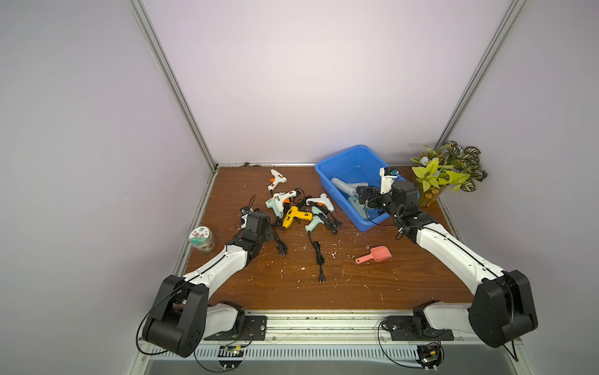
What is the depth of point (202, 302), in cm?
43.2
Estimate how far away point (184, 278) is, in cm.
46.4
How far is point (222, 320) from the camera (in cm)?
58.9
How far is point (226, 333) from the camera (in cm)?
69.4
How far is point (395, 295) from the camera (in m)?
0.83
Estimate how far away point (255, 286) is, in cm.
85.1
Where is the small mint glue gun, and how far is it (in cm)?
(317, 219), 99.3 cm
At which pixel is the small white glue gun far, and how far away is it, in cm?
(278, 177), 117.4 cm
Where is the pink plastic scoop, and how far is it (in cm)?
(382, 252), 91.2 cm
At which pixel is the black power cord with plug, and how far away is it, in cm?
(320, 259), 89.7 cm
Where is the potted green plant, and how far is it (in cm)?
(432, 169), 87.2 cm
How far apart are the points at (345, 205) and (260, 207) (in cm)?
39.7
